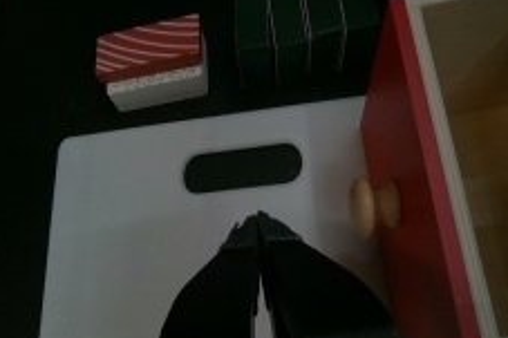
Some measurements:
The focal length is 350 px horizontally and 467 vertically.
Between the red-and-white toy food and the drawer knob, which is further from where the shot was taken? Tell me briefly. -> The red-and-white toy food, by depth.
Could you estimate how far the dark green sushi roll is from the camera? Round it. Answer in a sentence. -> That's 24cm.
